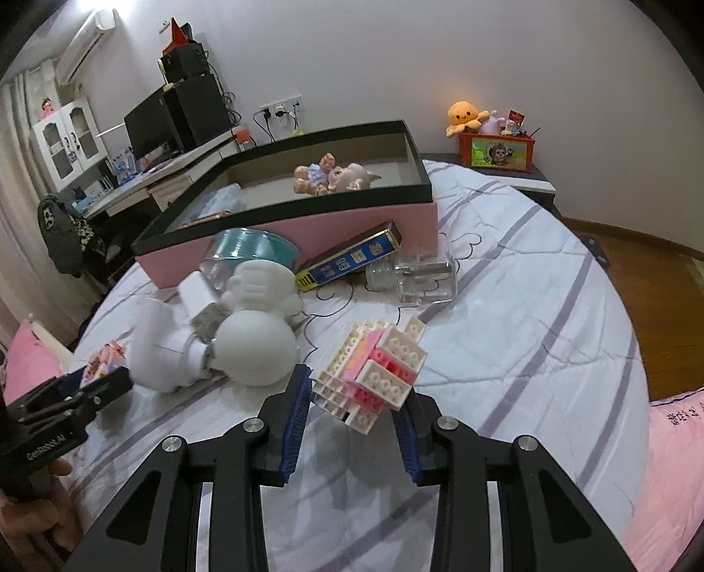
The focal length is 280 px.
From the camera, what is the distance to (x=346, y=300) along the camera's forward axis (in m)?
0.182

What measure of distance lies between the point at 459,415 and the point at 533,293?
0.097 meters

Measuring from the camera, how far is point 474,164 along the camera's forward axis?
1.027 metres

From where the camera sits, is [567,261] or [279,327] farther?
[567,261]

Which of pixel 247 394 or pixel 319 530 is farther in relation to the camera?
pixel 247 394

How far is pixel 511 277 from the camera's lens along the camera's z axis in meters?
0.166

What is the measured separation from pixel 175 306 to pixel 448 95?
1.341 m

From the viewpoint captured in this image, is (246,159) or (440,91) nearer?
(246,159)

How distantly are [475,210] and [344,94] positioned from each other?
1.231 metres

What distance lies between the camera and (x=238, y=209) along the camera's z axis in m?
0.314

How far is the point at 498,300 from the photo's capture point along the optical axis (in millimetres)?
156

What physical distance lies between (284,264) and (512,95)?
1387 millimetres

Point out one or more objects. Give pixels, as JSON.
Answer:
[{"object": "teal-lidded clear container", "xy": [250, 252]}, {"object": "clear glass bottle", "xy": [416, 274]}]

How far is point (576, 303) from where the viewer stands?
0.138 m

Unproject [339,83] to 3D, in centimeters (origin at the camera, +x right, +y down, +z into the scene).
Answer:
(-5.3, -97.1, 106.6)

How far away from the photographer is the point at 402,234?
183 millimetres

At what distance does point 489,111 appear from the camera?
3.280 ft

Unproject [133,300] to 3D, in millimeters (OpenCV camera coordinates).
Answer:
(-247, 12, 243)
